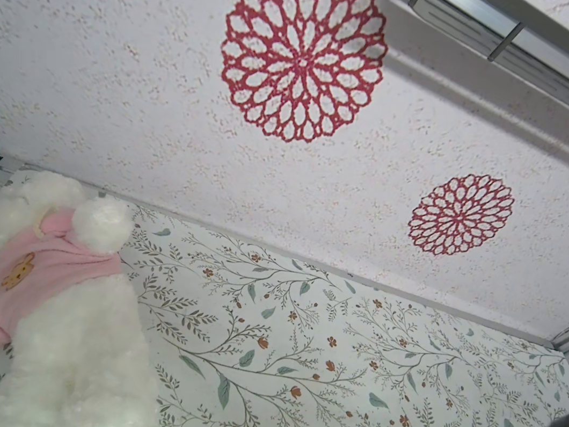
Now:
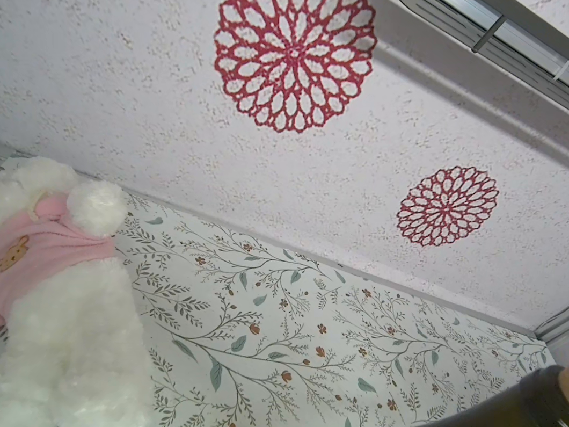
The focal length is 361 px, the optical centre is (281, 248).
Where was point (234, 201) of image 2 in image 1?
[242, 211]
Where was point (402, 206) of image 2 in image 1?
[414, 215]
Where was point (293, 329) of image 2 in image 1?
[303, 342]
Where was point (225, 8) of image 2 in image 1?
[232, 18]
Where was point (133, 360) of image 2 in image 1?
[139, 383]
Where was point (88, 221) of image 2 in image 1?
[93, 238]
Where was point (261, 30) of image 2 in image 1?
[268, 40]
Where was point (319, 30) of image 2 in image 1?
[327, 39]
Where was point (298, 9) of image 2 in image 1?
[306, 18]
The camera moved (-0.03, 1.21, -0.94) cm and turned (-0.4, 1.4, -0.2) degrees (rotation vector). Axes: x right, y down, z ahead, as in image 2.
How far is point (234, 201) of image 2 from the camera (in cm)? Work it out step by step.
Match in image 1: (242, 211)
Lens distortion: small
With the camera's turn undone = (242, 211) rotated by (0.4, -1.4, 0.2) degrees = (233, 208)
Shift in y = 208 − 201 = 7 px, too small to triangulate
Depth by eye ≈ 60.8 cm
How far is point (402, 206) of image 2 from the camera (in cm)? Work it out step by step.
Match in image 1: (414, 215)
Lens distortion: small
With the camera's turn undone = (414, 215) rotated by (0.4, -1.4, 0.2) degrees = (404, 213)
Shift in y = 213 − 206 = 7 px, too small to triangulate
Depth by eye ≈ 62.7 cm
